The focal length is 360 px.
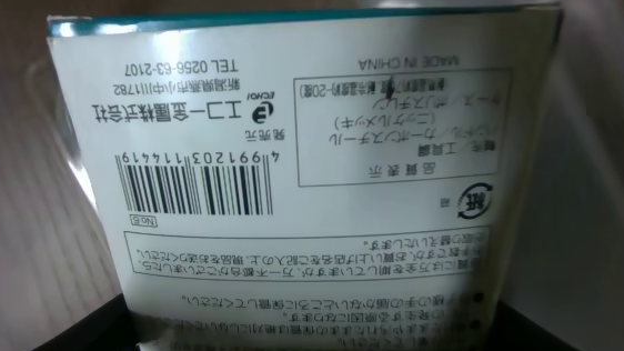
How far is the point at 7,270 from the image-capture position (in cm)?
17.3

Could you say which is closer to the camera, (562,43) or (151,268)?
(151,268)

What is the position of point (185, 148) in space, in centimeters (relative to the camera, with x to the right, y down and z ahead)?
(-2.0, -0.4, 5.6)

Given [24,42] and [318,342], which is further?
[24,42]

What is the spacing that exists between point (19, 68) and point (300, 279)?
0.187 meters

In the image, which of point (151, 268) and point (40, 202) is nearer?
point (151, 268)

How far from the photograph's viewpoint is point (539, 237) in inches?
7.11

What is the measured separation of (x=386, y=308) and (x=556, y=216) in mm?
156

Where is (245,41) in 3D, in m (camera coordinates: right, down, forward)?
(-0.009, -0.019, 0.050)

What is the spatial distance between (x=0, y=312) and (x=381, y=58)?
0.733ft

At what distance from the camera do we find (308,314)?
0.220ft

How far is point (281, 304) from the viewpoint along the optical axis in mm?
66

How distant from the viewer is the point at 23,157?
0.556 ft

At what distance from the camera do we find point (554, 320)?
7.23 inches

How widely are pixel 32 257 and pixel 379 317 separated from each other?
0.607 feet

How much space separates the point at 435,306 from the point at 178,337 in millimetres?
50

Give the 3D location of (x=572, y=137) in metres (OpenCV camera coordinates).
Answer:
(0.127, -0.019, 0.178)

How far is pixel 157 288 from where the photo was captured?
2.62 inches

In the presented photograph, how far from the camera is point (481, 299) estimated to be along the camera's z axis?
6.7 centimetres

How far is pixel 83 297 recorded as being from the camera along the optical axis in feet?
0.574
